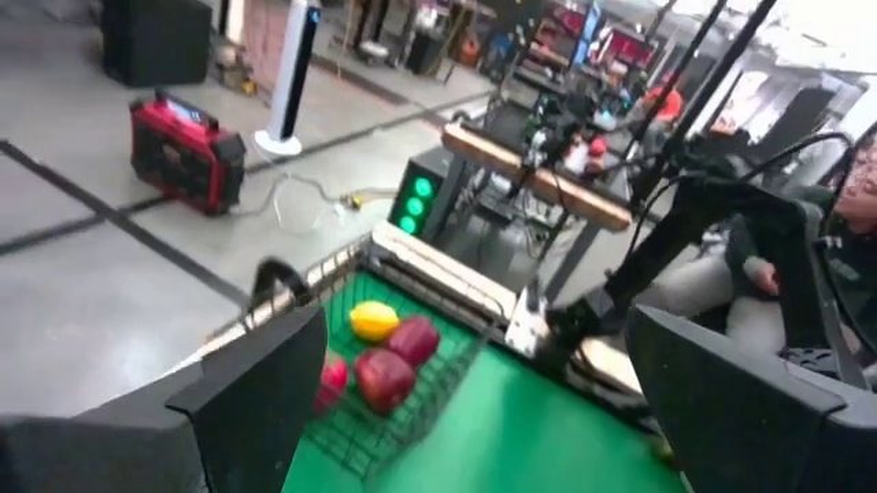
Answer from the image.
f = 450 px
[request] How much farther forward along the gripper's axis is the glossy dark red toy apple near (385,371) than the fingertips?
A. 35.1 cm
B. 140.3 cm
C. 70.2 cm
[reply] A. 35.1 cm
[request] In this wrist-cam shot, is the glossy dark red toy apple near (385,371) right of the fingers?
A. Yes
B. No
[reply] B. No
